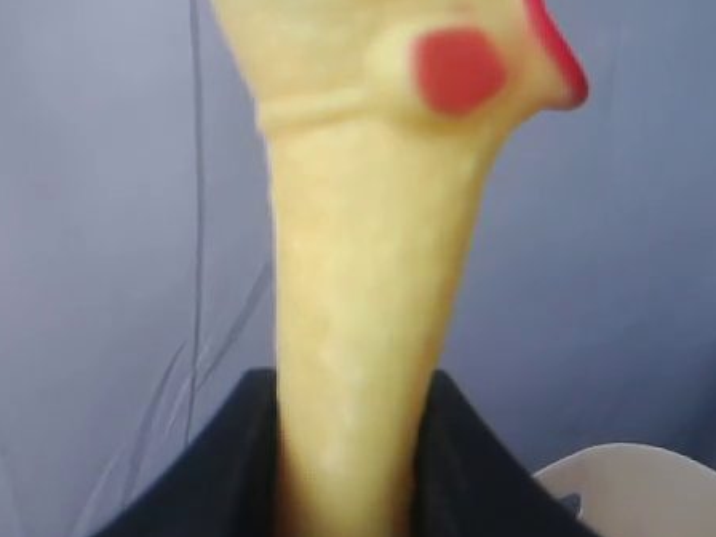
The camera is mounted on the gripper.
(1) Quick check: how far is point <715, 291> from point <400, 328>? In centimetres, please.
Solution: 84.4
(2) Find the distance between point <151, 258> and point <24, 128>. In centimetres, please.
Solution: 10.4
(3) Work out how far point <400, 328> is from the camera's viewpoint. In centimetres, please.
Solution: 9.4
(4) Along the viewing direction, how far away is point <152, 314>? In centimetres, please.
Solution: 47.8
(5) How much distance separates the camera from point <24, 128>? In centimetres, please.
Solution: 40.2
